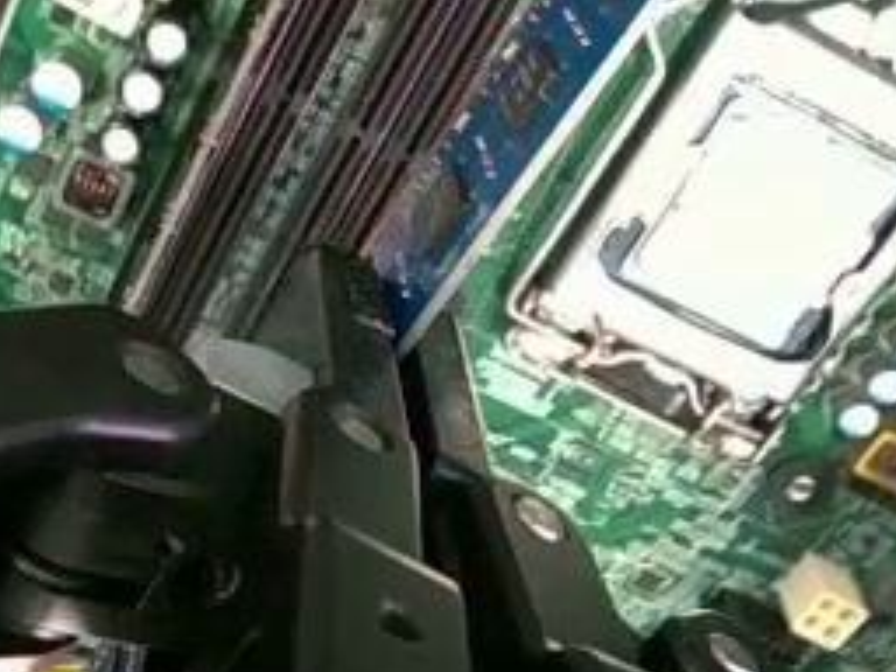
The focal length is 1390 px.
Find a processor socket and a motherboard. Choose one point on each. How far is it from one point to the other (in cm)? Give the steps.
Processor socket: pixel (764, 197), depth ~ 21.3 cm
Motherboard: pixel (880, 187), depth ~ 21.1 cm
Difference across the image ~ 1.7 cm
Depth difference = 21.3 - 21.1 = 0.2 cm
Distance = sqrt(difference across the image**2 + depth difference**2) = sqrt(1.7**2 + 0.2**2) = 1.7 cm
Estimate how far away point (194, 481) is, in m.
0.116
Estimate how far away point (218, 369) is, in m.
0.136
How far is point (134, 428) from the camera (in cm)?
10.9
